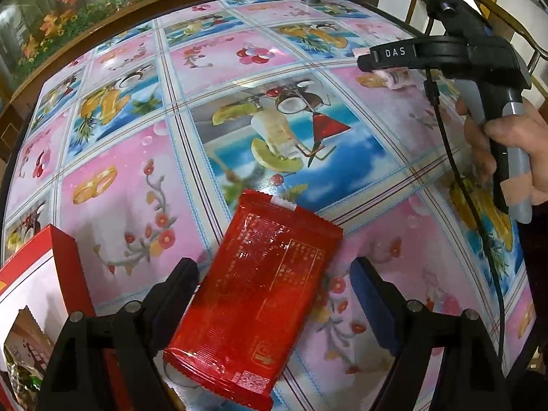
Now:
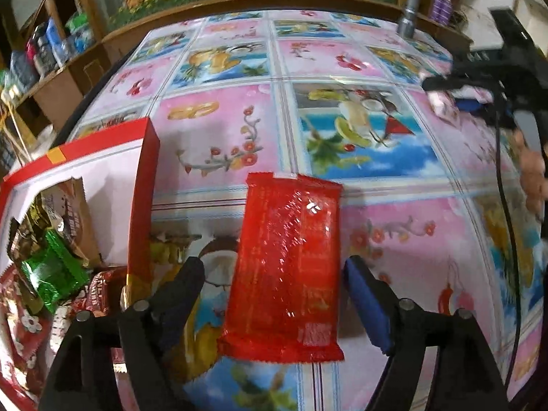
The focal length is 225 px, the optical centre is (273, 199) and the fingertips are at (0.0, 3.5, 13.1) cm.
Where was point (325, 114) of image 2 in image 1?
[237, 141]
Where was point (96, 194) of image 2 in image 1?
[47, 319]
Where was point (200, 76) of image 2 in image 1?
[93, 133]
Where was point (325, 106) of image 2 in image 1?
[235, 129]
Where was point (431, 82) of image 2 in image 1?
[366, 61]
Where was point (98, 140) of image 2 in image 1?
[21, 258]
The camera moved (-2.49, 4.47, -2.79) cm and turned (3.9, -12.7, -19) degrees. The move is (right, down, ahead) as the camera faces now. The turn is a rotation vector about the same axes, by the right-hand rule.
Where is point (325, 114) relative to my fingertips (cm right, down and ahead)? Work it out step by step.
In image 1: (237, 141)
Lens distortion: too large to triangulate
Estimated depth ≈ 18.9 cm
Right of the camera ≈ 4.7 cm
Down from the camera ≈ -7.6 cm
Offset = (right, down, depth) − fingertips = (4.7, -7.6, 18.9) − (0.0, 3.5, 13.1) = (4.7, -11.1, 5.8) cm
Between the fingers? no
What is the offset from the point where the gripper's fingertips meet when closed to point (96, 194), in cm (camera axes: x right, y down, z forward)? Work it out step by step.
In image 1: (47, 319)
Lens distortion: too large to triangulate
Estimated depth ≈ 14.3 cm
Right of the camera ≈ -14.5 cm
Down from the camera ≈ -0.4 cm
Offset = (right, down, depth) − fingertips = (-14.5, -0.4, 14.3) − (0.0, 3.5, 13.1) = (-14.5, -3.9, 1.2) cm
Between the fingers? no
